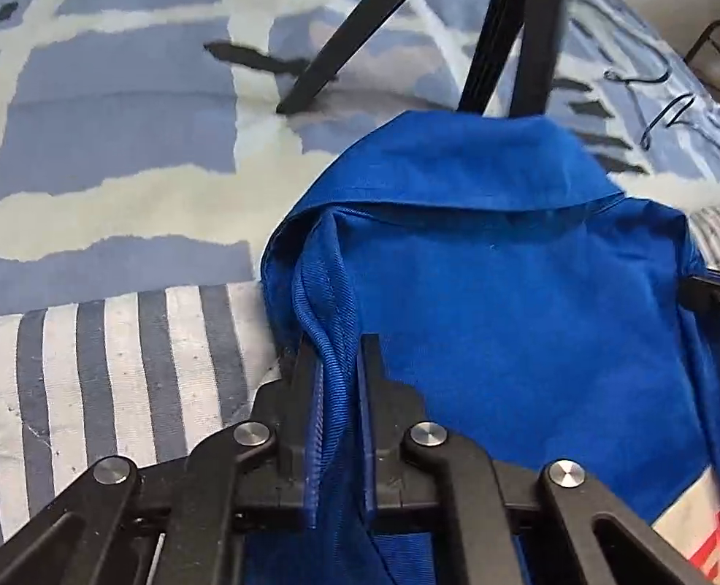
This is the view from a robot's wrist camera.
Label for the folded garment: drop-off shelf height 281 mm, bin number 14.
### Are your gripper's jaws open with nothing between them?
No, there is blue fabric between the jaws.

### What's the depth of the point near x=510, y=12 in this frame?
Approx. 0.166 meters

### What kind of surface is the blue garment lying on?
It is lying on patterned fabric that looks like bedding.

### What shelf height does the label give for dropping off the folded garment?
281 mm

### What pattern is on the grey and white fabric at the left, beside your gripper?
Stripes

### Of the spot at pixel x=586, y=386 and the blue checked bedspread near x=94, y=78, which lies nearer to the camera?
The spot at pixel x=586, y=386

